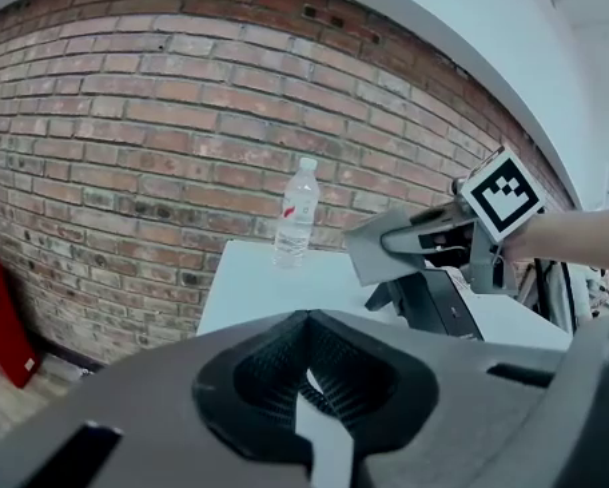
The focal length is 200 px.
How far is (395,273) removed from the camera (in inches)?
10.66

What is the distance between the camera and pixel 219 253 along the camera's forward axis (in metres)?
0.51

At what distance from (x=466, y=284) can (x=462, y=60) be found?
674 mm

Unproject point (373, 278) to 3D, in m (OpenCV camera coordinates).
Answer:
(0.100, 0.052, 0.288)

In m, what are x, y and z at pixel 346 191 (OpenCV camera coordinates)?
(0.114, -0.139, 0.521)

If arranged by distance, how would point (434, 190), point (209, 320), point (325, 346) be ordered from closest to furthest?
point (325, 346)
point (209, 320)
point (434, 190)

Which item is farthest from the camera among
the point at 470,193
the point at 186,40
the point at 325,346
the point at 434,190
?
the point at 434,190

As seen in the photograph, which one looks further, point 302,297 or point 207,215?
point 207,215

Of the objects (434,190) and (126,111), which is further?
(434,190)

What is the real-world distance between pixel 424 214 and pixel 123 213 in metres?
0.66

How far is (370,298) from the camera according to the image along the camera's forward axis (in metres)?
0.34

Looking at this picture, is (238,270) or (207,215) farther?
(207,215)

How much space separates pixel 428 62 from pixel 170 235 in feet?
3.01

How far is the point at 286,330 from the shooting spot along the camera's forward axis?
3.63 inches

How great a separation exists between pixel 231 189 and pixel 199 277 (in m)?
0.26

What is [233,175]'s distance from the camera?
0.44 meters

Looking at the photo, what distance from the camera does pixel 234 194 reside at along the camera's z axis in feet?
1.51

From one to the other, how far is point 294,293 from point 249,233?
225mm

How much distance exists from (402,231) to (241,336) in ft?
0.75

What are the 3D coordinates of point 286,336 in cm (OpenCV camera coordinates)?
(-0.8, 4.3, 9.2)

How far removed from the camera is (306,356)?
108 mm

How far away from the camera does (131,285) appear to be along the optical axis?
48.8 cm

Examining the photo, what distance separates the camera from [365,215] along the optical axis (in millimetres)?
561
